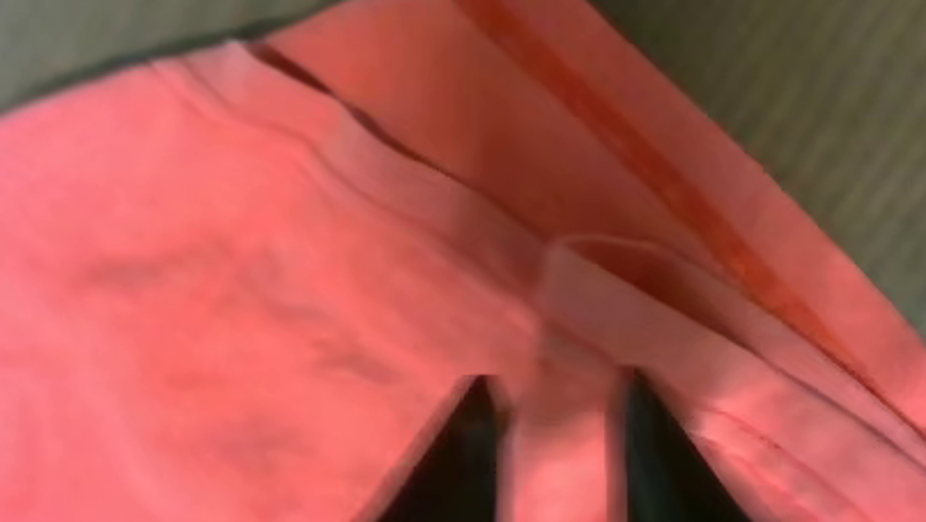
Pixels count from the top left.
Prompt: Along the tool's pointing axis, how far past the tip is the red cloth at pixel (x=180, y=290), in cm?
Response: 8.3 centimeters

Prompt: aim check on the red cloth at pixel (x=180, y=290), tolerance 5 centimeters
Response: no

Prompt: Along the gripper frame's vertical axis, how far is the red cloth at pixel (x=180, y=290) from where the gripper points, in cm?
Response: down 3.6 centimeters

